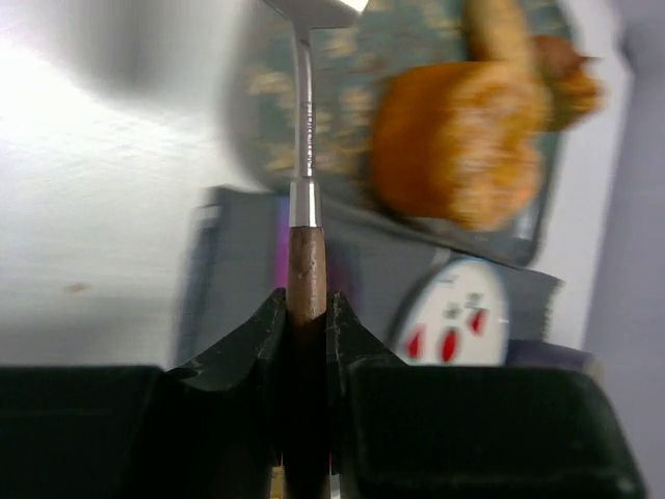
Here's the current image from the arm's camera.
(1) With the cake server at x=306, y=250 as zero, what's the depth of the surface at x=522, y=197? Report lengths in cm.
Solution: 19.1cm
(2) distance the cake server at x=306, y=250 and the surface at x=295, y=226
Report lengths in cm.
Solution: 0.8cm
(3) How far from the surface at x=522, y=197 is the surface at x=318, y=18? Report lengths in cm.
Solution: 23.7cm
